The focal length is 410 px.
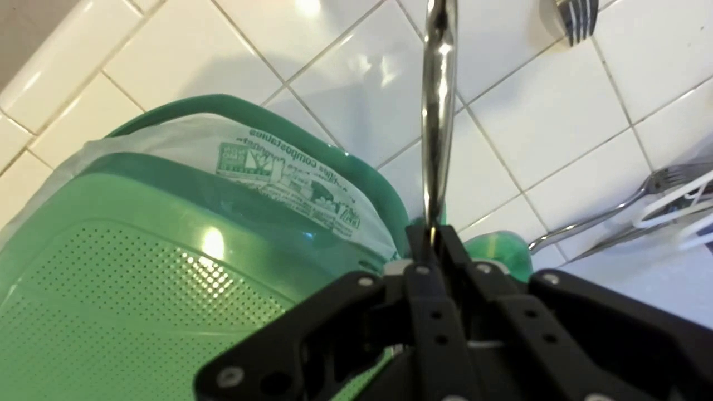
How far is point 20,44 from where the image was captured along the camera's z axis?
331 millimetres

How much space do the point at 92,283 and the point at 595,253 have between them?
464 mm

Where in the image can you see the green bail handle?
[348,164]

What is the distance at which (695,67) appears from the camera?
354 millimetres

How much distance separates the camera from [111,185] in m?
0.156

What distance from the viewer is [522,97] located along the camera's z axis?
364mm

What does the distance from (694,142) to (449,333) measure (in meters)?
0.431

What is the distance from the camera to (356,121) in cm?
37.1

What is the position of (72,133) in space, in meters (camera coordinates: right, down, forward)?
(-0.259, -0.063, 0.370)

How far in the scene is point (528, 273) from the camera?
1.455ft

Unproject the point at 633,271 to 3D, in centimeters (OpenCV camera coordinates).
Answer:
(28.2, 7.0, 42.1)

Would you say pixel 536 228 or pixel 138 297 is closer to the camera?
pixel 138 297

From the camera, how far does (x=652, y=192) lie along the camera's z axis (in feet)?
1.340

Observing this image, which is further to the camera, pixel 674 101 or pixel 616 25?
pixel 674 101

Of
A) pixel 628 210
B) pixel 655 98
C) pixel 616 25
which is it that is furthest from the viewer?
pixel 628 210

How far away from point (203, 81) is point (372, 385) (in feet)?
1.079

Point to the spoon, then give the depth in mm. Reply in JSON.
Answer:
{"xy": [439, 100], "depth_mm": 151}

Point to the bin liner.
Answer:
[284, 172]

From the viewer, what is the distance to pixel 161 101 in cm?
35.7

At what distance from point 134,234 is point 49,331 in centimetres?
6.3
